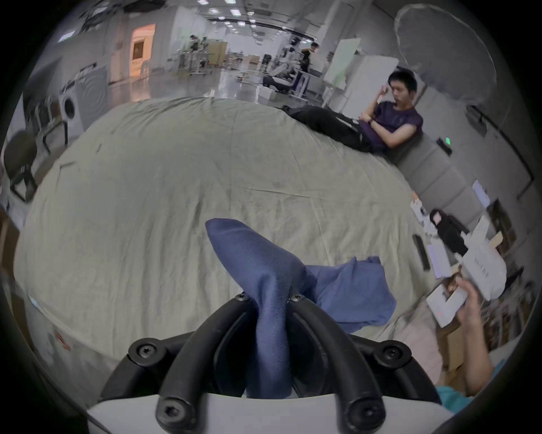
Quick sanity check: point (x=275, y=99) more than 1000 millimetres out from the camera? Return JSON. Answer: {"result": true}
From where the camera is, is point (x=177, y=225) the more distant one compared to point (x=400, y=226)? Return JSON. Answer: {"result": false}
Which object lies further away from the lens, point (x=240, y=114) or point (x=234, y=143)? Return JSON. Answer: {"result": "point (x=240, y=114)"}
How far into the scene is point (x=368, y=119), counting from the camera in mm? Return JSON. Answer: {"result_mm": 799}
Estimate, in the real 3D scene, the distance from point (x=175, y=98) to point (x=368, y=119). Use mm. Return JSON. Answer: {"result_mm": 1209}
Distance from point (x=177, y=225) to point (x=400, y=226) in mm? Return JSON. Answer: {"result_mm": 721}
